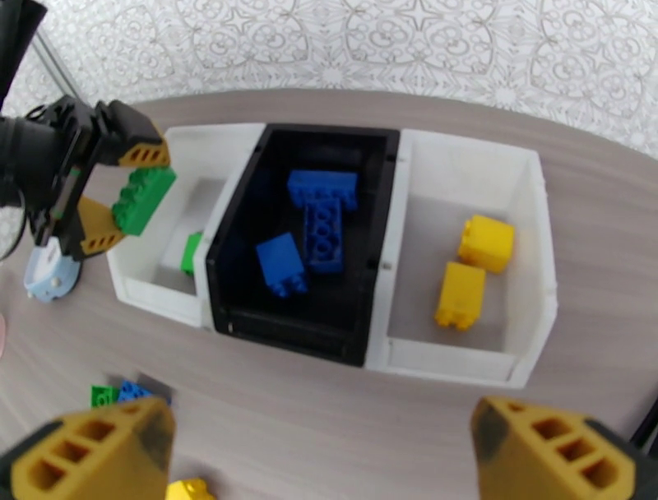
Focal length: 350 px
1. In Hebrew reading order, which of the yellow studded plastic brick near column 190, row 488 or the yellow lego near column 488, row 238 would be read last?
the yellow studded plastic brick
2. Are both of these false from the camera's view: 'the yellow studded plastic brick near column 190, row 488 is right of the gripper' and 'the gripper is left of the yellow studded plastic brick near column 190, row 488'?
yes
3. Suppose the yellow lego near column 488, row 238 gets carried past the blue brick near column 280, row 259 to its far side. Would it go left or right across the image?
left
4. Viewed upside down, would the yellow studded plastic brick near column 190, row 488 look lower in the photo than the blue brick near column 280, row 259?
no
